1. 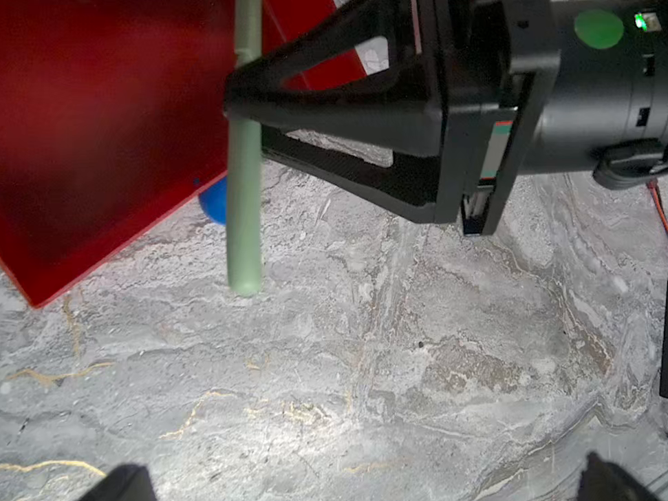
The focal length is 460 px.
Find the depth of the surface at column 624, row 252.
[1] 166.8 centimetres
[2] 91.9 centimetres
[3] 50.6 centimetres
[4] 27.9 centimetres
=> 3
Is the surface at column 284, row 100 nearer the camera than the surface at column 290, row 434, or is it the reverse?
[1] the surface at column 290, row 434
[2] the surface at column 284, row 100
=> 2
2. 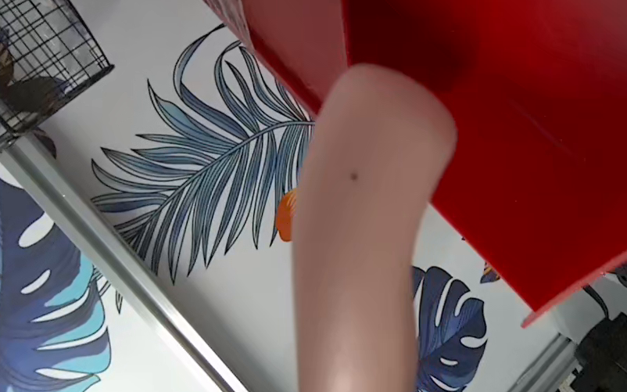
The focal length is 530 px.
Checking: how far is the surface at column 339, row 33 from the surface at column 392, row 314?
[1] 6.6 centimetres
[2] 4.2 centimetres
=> 1
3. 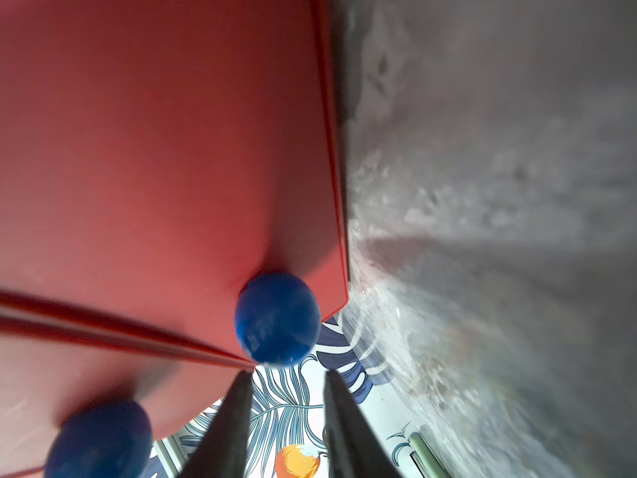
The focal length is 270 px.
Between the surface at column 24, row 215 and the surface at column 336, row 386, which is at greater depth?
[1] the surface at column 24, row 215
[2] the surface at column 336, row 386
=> 2
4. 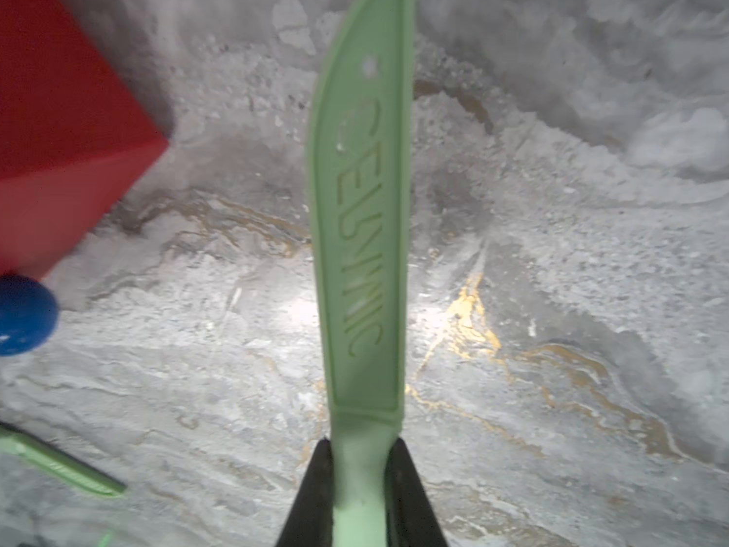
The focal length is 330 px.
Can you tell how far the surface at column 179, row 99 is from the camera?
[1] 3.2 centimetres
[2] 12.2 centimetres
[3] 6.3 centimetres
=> 2
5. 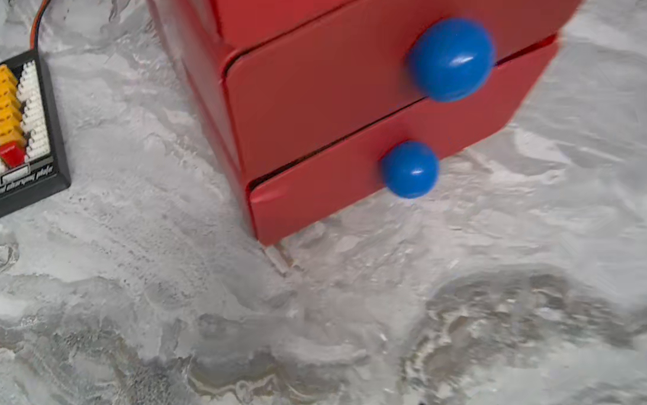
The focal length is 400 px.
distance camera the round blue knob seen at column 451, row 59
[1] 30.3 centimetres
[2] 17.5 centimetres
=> 2
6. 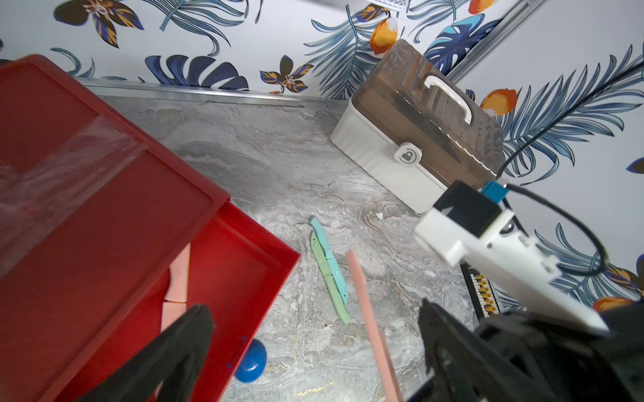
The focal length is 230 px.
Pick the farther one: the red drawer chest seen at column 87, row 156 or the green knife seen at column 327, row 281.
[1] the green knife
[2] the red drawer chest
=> 1
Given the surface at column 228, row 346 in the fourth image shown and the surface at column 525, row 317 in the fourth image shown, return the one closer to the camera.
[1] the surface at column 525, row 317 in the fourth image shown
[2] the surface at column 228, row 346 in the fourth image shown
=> 1
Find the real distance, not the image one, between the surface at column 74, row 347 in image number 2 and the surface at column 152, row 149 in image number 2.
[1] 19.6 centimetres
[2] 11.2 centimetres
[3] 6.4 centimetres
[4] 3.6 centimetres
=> 1
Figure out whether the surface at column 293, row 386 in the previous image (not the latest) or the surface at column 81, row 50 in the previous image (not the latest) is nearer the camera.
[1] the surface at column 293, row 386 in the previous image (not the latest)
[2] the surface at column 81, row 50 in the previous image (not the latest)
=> 1
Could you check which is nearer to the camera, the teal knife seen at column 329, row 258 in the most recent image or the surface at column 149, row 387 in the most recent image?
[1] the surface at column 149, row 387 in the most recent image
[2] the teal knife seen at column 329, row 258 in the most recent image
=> 1
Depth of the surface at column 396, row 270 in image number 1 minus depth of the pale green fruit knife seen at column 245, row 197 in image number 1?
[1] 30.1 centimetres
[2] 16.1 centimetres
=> 2
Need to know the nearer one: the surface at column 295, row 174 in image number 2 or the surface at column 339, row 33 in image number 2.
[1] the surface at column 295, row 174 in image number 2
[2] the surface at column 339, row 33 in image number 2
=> 2
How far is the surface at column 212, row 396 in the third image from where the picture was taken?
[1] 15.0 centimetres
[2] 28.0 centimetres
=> 1
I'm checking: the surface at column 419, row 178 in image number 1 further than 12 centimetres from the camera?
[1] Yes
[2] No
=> 1
